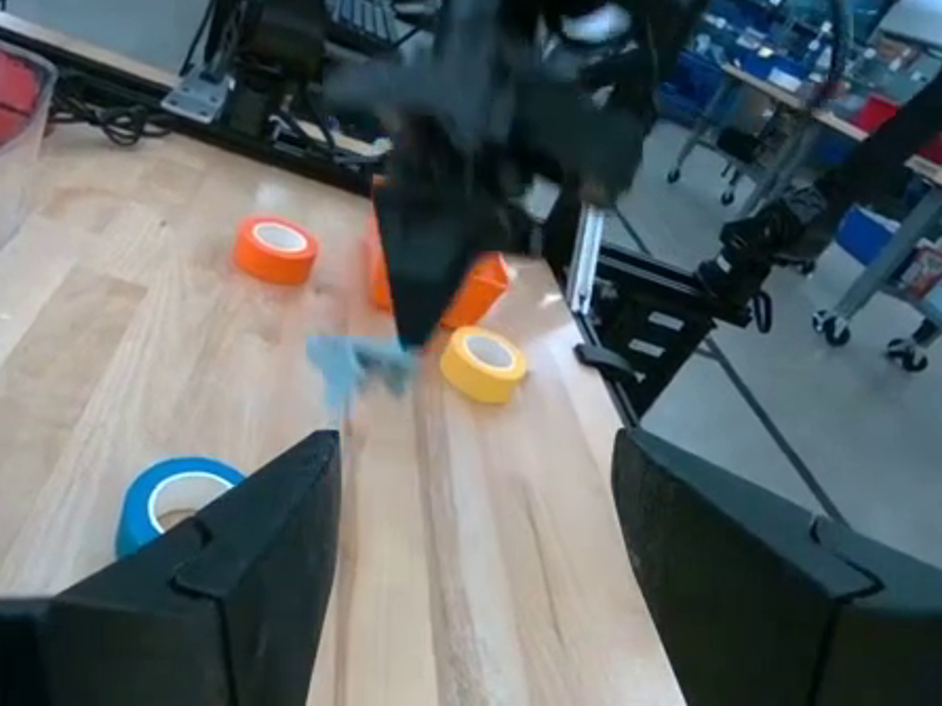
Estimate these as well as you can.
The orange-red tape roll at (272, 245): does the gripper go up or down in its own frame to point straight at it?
down
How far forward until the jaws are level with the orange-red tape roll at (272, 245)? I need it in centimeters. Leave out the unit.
40.4
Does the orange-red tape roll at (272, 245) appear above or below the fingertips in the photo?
above
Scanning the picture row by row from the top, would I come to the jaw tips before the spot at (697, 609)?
yes
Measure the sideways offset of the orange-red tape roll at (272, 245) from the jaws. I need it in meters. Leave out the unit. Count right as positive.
-0.115
